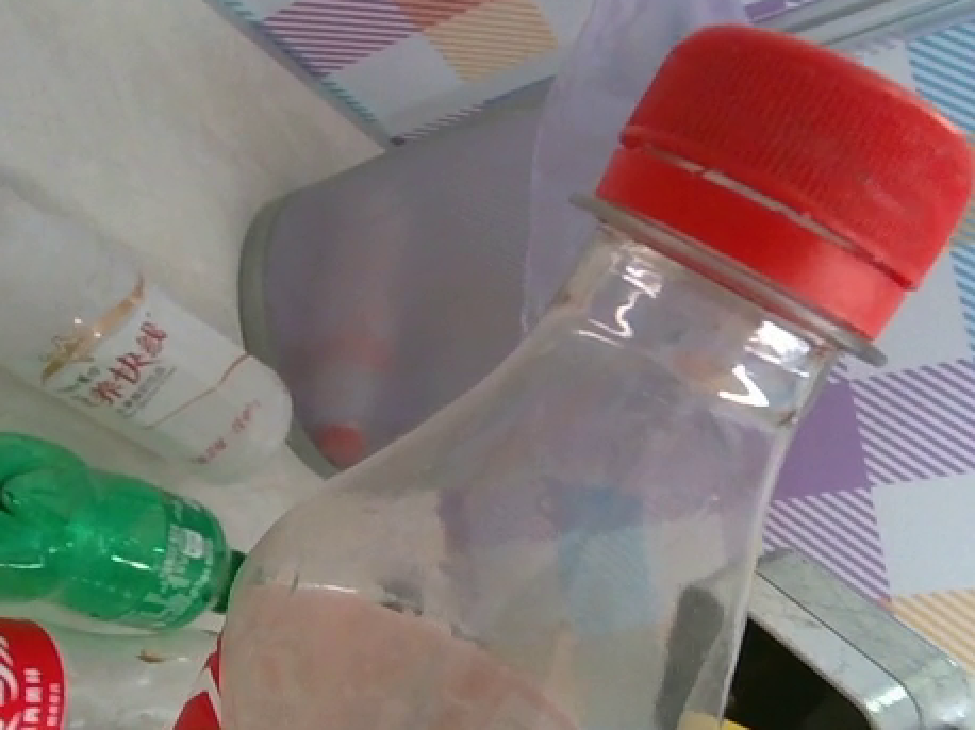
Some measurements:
Input: Tell me how wide the red cap @ column 775, row 150 is. (in inches) Number only.
Output: 0.8
Input: How far does the red cap @ column 775, row 150 sit from the green bottle @ column 41, row 526? (in inches) Number only.
Output: 11.4
Input: What's the depth to the red cap @ column 775, row 150? (in inches) Number only.
Output: 2.8
Input: What's the physical length of the red cap @ column 775, row 150? (in inches) Number only.
Output: 1.2
